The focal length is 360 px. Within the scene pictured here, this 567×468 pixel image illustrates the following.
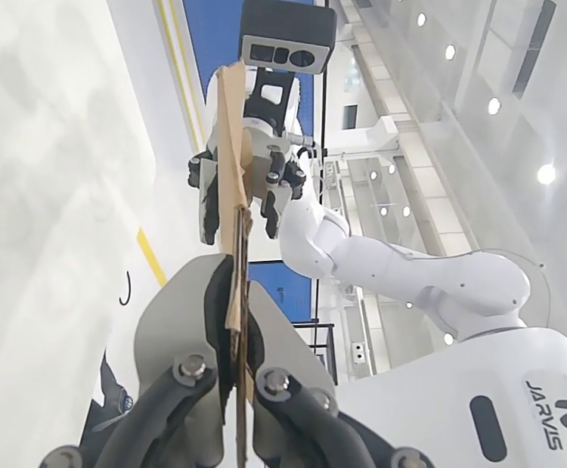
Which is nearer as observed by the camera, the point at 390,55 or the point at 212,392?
the point at 212,392

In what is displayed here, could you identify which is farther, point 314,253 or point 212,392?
point 314,253

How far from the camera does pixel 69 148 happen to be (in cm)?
38.8

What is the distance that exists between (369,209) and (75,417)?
6185 mm

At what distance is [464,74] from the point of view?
519.8cm

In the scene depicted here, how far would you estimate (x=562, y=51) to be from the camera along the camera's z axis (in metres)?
3.887

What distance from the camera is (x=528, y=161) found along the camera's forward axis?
4.357 m

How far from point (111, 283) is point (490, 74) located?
217.55 inches

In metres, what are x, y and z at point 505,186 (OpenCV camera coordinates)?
(2.644, -0.556, 4.686)

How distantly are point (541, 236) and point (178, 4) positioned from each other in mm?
4184

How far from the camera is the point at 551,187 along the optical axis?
4.045m

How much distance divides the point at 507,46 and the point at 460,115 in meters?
0.993

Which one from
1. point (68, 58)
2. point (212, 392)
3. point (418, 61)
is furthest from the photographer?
point (418, 61)

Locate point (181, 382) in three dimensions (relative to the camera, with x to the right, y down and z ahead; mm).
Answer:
(-24, 35, 80)

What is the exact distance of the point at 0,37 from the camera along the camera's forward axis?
29.0 centimetres

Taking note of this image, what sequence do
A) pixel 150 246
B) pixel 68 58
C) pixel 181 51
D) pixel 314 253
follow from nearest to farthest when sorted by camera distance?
pixel 68 58 < pixel 314 253 < pixel 150 246 < pixel 181 51

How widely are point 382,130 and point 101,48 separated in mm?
6124

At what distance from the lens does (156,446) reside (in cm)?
6.7

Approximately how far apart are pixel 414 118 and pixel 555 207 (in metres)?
2.764

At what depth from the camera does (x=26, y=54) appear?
325 mm

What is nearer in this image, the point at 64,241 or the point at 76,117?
the point at 64,241

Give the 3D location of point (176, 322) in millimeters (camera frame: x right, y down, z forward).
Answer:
(-31, 26, 101)

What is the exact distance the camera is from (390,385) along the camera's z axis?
18.39 inches
